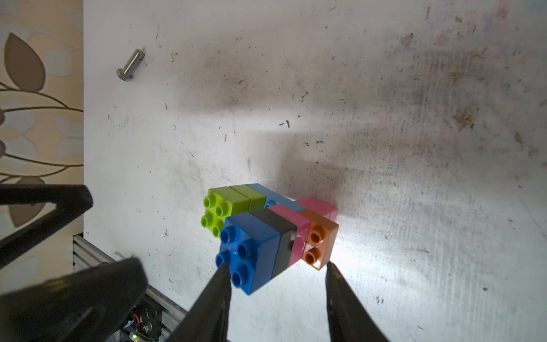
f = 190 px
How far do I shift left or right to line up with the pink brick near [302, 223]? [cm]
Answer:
right: 1.8 cm
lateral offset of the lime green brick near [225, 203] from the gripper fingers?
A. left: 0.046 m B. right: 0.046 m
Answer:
A. left: 0.046 m
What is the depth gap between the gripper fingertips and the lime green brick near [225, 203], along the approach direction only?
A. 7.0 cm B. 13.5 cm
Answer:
A. 7.0 cm
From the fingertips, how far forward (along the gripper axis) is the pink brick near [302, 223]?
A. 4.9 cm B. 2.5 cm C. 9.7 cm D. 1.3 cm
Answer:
A. 4.9 cm
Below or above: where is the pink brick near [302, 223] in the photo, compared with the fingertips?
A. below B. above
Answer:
B. above
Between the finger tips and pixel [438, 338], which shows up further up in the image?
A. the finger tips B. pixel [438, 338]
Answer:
A. the finger tips
